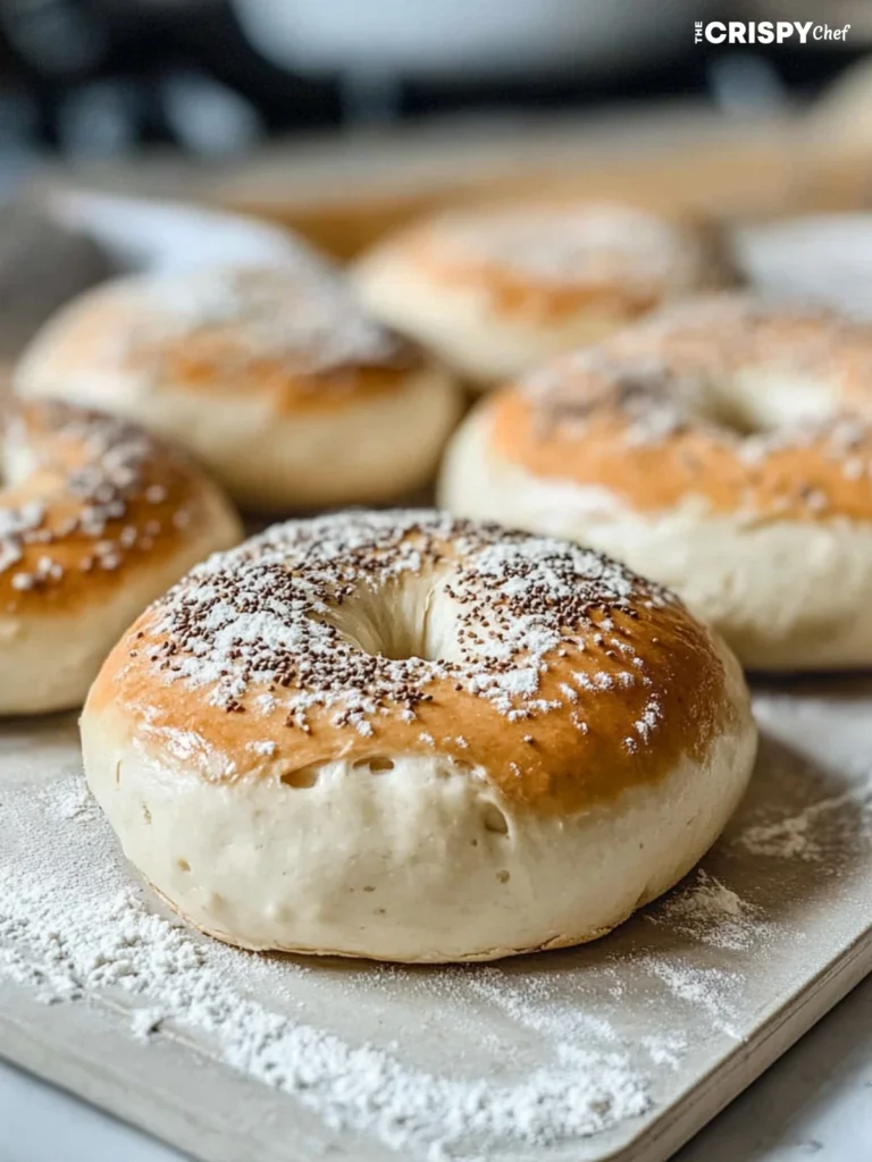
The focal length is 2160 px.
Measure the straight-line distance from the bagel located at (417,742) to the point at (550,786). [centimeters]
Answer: 2 centimeters
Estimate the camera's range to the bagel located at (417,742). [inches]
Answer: 13 inches
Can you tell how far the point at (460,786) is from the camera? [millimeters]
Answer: 330 millimeters
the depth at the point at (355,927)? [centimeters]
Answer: 33 centimeters
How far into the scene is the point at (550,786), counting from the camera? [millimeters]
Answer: 333 millimeters
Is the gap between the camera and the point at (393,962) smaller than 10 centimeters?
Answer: no
